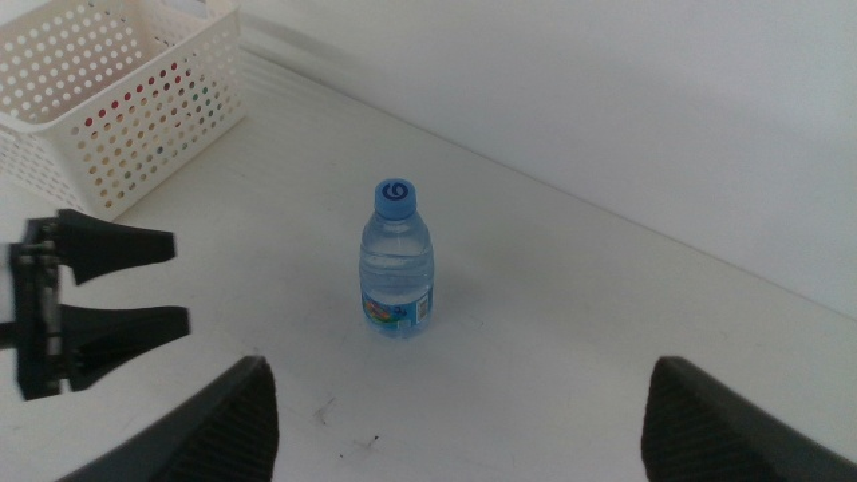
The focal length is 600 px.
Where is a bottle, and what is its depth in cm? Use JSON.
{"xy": [397, 255], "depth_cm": 47.1}
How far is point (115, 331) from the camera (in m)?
0.36
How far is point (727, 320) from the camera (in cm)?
60.1
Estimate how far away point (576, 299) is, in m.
0.61
